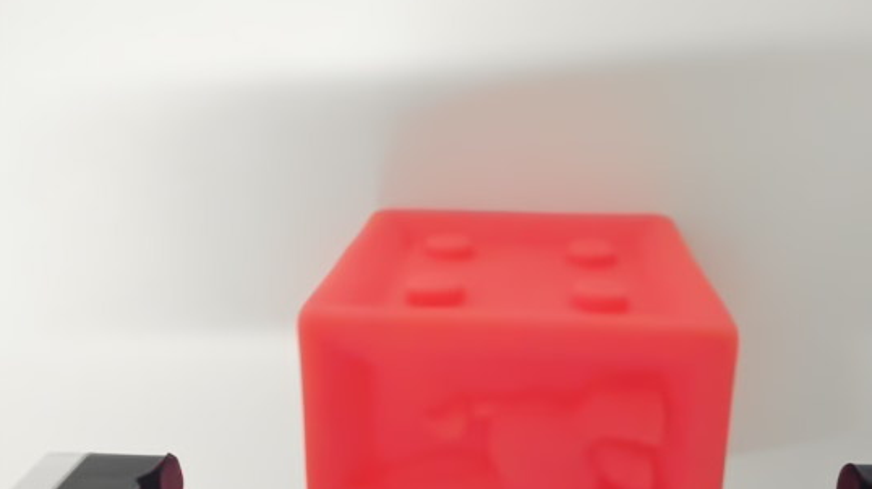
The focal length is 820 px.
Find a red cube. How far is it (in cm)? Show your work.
Location: (519, 374)
Edge pixels: (307, 430), (726, 430)
Size in the image = 726 - 307 = 419 px
Real size ~ 5.3 cm
Distance = focal length * real size / size in the image = 820 * 5.3 / 419 = 10.4 cm
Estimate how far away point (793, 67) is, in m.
0.140
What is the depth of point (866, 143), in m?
0.143
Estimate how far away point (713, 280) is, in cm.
15.1
